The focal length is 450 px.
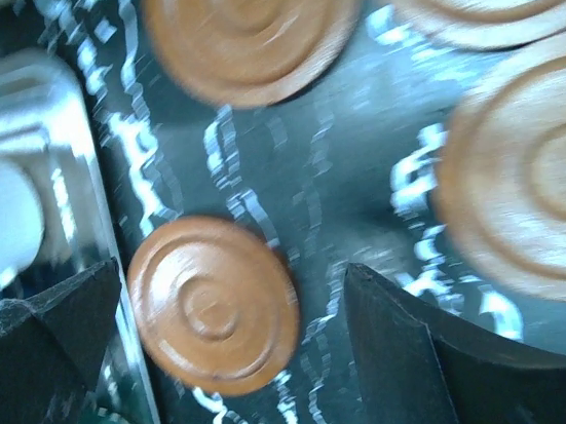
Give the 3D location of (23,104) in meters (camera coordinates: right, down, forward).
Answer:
(-0.170, -0.071, 0.280)

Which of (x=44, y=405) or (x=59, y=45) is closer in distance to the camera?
(x=44, y=405)

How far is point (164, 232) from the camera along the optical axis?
25.3 cm

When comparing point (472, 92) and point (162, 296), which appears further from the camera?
point (162, 296)

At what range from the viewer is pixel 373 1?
0.665 ft

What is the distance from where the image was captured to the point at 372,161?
21.8 cm

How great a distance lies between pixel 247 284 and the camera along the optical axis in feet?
0.803

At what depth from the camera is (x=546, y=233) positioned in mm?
194

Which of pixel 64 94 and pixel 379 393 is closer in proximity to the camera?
pixel 379 393

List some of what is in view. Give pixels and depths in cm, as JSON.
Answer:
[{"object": "tray", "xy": [39, 110], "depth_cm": 27.6}]

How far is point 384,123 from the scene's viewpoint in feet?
0.698

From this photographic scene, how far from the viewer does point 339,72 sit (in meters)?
0.214

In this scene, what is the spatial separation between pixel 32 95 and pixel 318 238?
205mm

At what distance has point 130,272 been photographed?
0.267 metres

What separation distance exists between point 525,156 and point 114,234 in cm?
22.3

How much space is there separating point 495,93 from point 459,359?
15.1 cm

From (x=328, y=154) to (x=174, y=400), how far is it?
194 mm

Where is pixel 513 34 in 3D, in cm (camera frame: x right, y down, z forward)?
(9.0, -6.9, 18.1)
